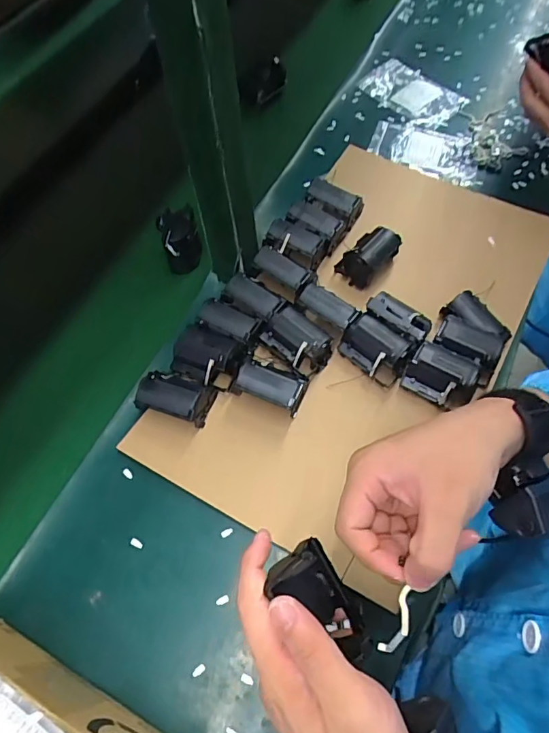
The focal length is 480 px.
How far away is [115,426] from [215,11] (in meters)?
0.358

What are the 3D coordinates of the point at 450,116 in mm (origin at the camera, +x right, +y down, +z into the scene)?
(256, -362, 704)

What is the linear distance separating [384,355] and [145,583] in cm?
31.2

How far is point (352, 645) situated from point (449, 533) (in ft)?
0.331

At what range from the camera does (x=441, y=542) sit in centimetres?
25.7

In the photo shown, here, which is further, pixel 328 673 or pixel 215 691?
pixel 215 691

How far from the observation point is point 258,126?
0.798 m

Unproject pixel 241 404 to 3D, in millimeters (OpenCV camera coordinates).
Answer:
(-34, 40, 495)

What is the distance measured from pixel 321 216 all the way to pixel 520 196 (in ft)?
0.922

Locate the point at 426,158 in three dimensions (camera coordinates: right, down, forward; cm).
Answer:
(20.8, -28.3, 66.1)

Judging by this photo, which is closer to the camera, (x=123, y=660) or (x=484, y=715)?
(x=484, y=715)

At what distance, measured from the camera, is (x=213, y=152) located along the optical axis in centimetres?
42.4

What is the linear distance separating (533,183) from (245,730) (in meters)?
0.696

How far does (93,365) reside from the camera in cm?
66.1

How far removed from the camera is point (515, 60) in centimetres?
74.8

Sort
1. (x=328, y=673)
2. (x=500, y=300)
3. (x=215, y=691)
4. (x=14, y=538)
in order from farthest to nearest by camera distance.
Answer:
(x=500, y=300)
(x=14, y=538)
(x=215, y=691)
(x=328, y=673)

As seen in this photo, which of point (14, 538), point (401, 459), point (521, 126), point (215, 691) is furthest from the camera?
point (521, 126)

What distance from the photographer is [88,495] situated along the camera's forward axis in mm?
459

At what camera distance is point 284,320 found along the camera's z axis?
49.9cm

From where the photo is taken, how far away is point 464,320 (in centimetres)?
48.8

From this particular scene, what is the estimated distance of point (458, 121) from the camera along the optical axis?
70.0 cm

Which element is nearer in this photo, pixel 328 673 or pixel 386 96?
pixel 328 673

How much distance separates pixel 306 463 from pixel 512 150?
1.742 feet
